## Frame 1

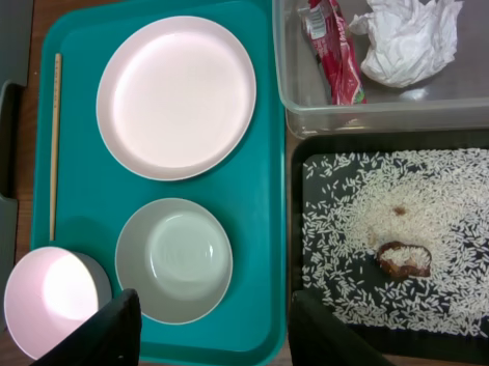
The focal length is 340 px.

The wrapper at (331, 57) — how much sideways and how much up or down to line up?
11.5 cm to the right, 4.9 cm up.
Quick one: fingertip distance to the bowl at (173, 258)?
Approximately 28.1 cm.
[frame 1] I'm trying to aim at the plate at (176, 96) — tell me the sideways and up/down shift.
4.3 cm to the left, 0.4 cm up.
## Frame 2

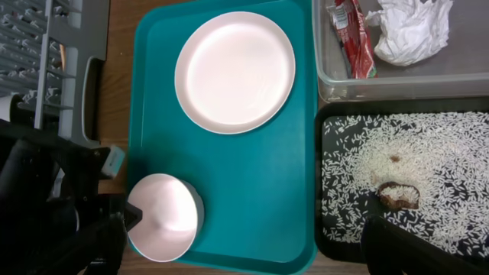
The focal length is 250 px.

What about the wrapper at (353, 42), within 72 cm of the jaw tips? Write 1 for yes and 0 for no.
1
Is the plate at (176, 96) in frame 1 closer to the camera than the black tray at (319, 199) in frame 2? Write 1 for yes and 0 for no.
0
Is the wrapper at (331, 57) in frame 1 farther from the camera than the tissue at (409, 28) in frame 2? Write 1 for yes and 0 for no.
1
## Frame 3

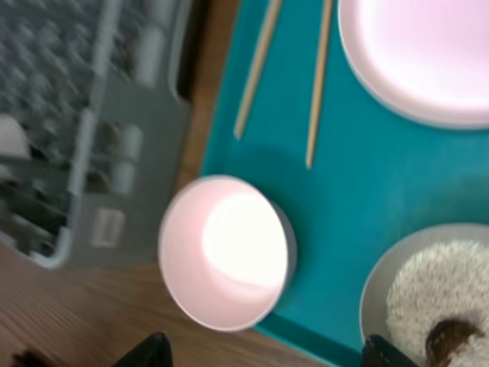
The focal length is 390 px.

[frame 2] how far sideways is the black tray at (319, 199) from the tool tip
10.1 cm to the right.
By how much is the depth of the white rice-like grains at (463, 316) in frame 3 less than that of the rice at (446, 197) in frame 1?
5.5 cm.
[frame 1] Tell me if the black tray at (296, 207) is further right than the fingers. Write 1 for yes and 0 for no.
1
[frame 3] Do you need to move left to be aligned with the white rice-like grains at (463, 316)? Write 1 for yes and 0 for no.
0
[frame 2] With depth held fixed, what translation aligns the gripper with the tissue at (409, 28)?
18.6 cm to the right, 6.7 cm up.
